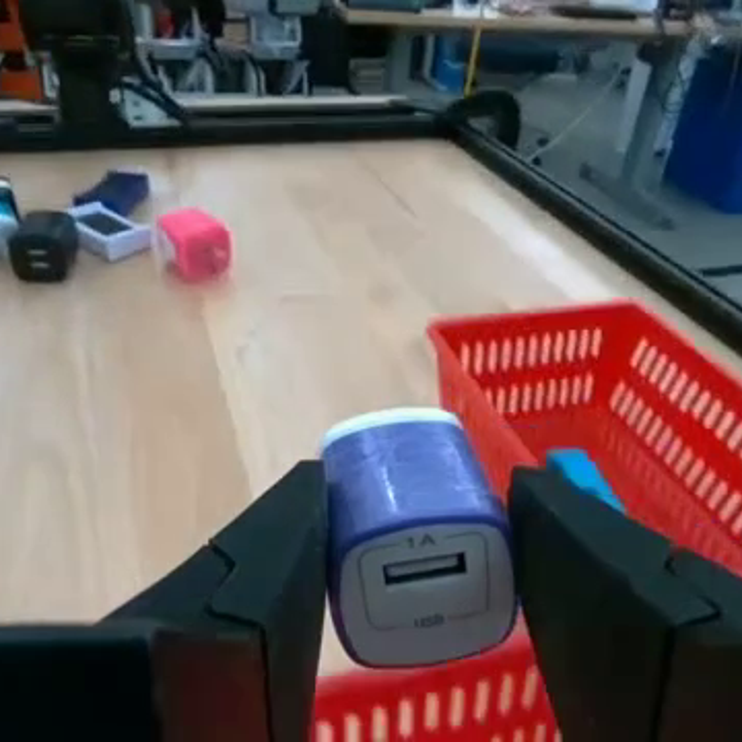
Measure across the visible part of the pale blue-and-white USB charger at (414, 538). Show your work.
True size: about 4.1 cm
Edge pixels: (397, 408), (432, 663)
Size in the image = sqrt((432 - 397)^2 + (663 - 408)^2) = 257 px
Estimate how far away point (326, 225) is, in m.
0.52
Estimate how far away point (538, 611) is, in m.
0.09
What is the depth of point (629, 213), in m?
2.93
